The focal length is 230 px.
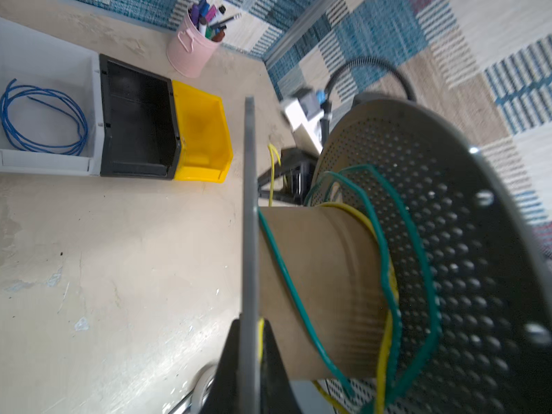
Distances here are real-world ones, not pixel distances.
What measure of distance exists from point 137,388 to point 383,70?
90.1cm

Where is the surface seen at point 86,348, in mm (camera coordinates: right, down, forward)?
(-264, 185, 302)

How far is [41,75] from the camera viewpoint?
12.72 inches

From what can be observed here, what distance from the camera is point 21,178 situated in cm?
29.2

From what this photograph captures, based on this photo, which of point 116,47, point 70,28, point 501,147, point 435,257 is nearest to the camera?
point 435,257

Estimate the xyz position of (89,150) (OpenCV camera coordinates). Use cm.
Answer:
(-29.4, -8.3, 33.6)

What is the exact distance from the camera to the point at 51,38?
29.6 centimetres

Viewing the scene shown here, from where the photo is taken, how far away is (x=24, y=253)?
27.8 centimetres

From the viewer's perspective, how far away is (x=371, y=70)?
72.7cm

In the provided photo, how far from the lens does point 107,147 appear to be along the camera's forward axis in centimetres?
32.7

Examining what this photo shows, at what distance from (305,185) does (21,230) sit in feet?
1.281

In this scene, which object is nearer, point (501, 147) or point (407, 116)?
point (407, 116)

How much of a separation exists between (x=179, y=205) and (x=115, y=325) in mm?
217

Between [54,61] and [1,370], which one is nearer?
[1,370]

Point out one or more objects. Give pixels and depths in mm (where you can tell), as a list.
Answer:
- blue cable (43, 147)
- white bin (39, 47): 290 mm
- teal cable (288, 281)

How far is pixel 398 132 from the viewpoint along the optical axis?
0.338 feet

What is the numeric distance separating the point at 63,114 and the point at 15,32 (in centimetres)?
10.8

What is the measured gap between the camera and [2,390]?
0.790ft
